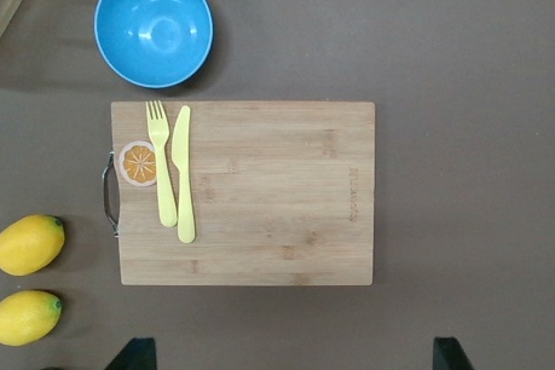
Operator: Want the orange near (137, 156) farther from the image centre? Push it from which side, left or right?
Robot: right
Operator: Which side of centre, right or left, is the only one the orange near (137, 156) is absent from?
Robot: right
